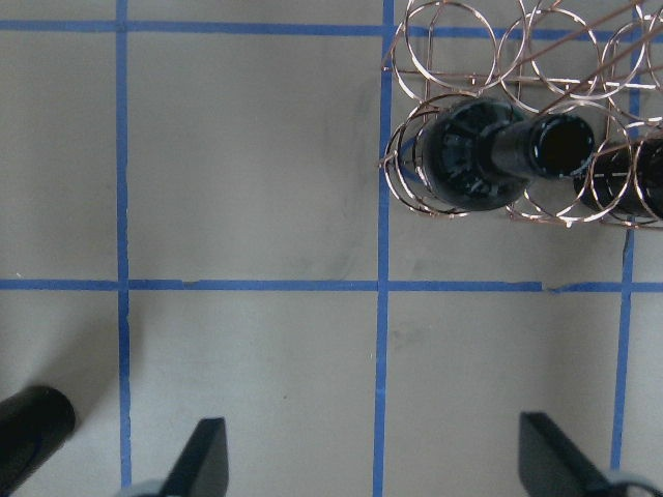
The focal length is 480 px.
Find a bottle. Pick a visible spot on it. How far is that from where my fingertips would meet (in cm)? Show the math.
Where the fingertips would meet: pixel (370, 425), depth ~ 16.0 cm
Bottle: pixel (484, 152), depth ~ 25.1 cm
Forward = object depth - fingertip depth = 25.1 - 16.0 = 9.1 cm
Right of the fingertips ~ 6.6 cm
Down from the fingertips ~ -10.9 cm
Distance = sqrt(forward**2 + right**2 + down**2) = sqrt(9.1**2 + 6.6**2 + (-10.9)**2) = 15.7 cm
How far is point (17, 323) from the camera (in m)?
0.448
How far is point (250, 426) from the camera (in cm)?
46.2
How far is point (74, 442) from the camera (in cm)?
45.8
